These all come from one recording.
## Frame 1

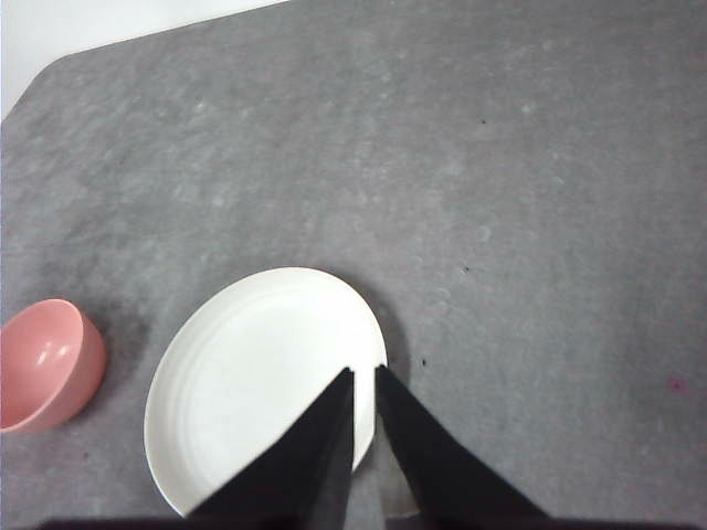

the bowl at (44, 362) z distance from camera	489 mm.
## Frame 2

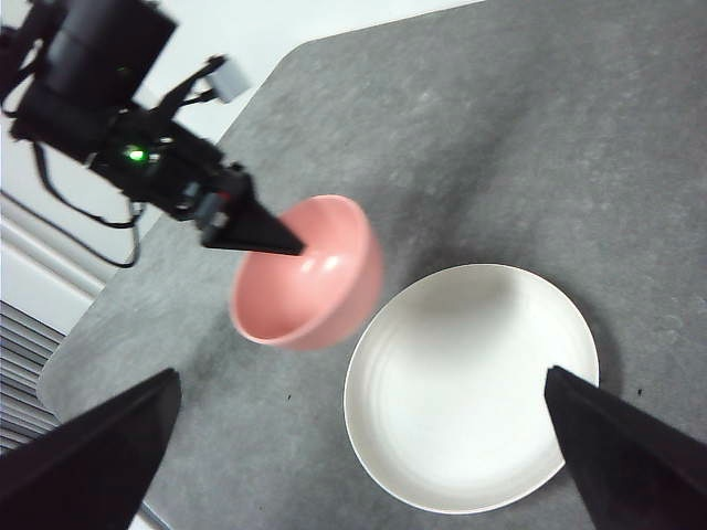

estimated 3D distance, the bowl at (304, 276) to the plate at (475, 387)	175 mm.
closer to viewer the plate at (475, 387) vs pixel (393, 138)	The plate at (475, 387).
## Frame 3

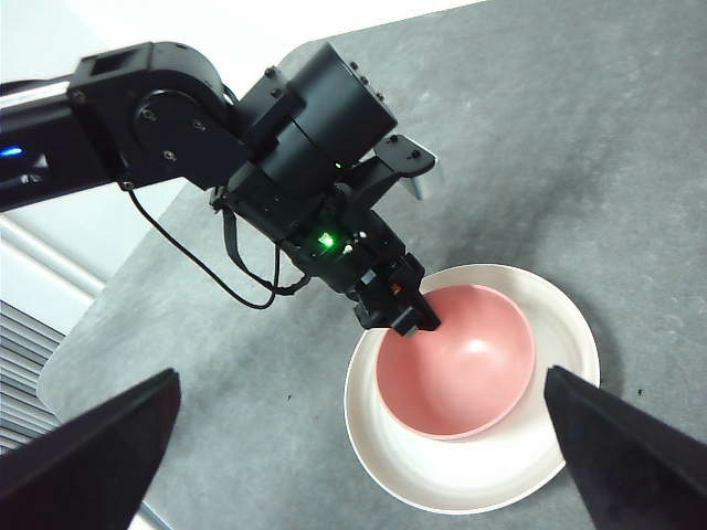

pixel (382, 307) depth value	361 mm.
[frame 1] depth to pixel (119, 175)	634 mm.
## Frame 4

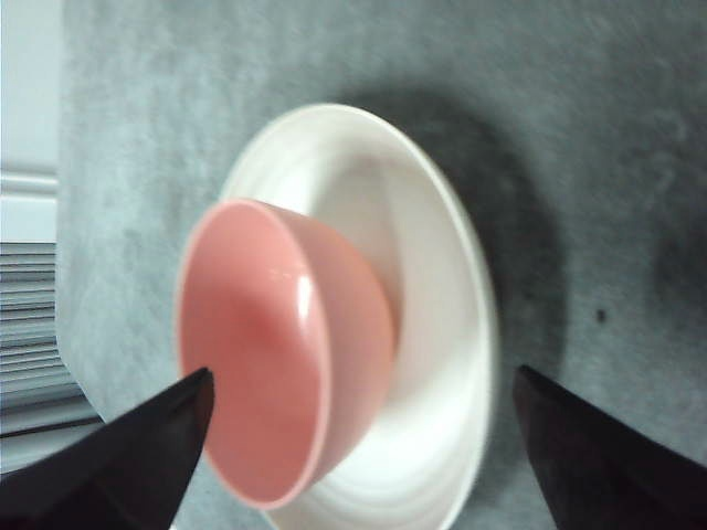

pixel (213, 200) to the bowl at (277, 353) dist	146 mm.
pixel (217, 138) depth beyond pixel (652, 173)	202 mm.
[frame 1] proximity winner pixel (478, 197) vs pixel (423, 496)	Pixel (423, 496).
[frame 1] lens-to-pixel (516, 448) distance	317 mm.
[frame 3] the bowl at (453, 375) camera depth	404 mm.
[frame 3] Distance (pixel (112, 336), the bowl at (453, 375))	535 mm.
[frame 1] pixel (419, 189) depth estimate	455 mm.
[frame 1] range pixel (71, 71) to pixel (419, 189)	724 mm.
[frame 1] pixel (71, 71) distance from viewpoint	851 mm.
